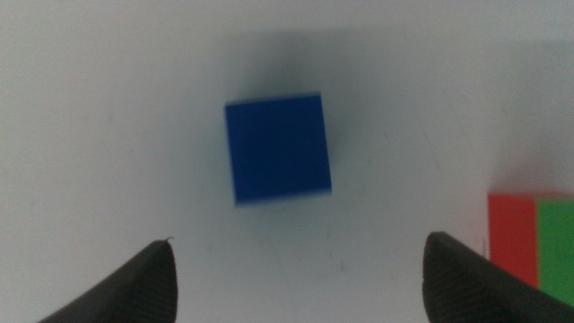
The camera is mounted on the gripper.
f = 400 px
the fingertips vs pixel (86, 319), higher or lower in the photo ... Higher.
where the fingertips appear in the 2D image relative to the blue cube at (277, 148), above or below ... Below.
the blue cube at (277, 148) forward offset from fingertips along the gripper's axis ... 0.090 metres.
